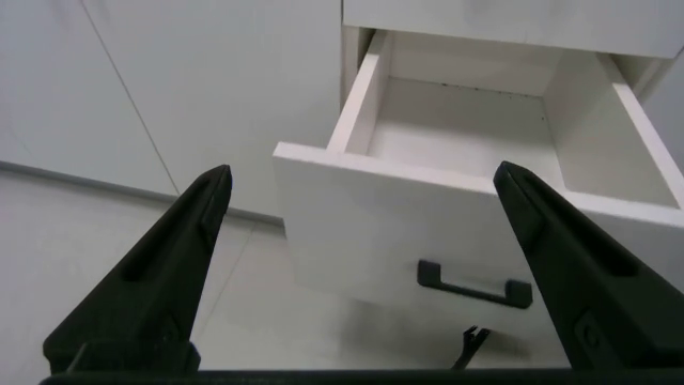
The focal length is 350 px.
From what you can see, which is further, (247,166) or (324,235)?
(247,166)

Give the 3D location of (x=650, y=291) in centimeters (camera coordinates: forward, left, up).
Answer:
(7.6, -6.8, -2.0)

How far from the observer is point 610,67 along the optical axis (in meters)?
0.442

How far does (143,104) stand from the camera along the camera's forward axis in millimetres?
609

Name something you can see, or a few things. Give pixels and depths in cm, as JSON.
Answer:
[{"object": "black handle", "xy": [472, 292], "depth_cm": 32.6}]

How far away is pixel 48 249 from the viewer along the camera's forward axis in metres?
0.816

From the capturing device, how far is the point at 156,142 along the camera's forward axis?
67.6 centimetres

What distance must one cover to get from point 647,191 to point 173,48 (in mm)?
611

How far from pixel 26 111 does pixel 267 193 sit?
0.525m

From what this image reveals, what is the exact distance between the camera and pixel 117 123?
66.4 centimetres

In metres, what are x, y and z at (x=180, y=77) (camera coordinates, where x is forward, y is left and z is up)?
(0.546, 0.252, 0.192)

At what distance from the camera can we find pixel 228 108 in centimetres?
56.8

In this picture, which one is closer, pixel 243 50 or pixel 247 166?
pixel 243 50

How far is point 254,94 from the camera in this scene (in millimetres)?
535

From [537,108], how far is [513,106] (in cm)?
4.0

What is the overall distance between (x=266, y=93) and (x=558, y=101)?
46.5 centimetres

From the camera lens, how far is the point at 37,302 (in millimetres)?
740
